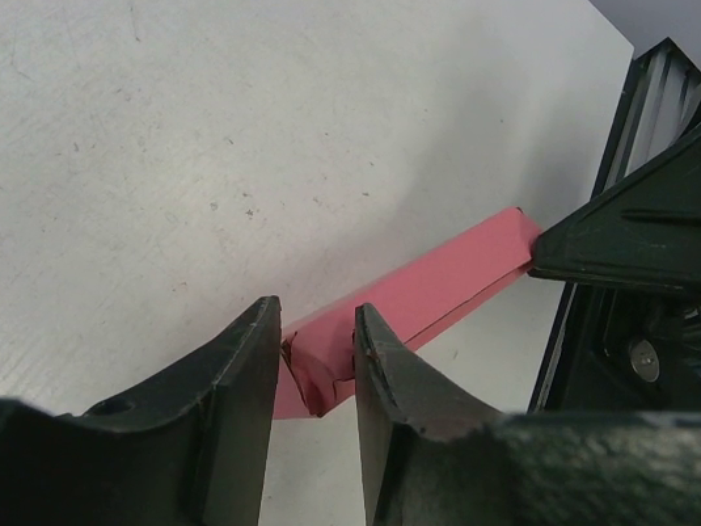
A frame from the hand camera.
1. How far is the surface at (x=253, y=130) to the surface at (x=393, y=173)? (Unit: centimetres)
Close to 8.6 centimetres.
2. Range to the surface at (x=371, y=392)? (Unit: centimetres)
Depth: 9.0 centimetres.
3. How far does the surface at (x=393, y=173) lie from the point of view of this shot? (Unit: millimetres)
303 millimetres, roughly.
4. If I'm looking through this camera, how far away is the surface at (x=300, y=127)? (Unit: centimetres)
Looks like 28.0 centimetres.
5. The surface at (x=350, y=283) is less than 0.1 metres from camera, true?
No
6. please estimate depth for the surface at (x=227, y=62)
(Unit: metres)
Maybe 0.271 metres.
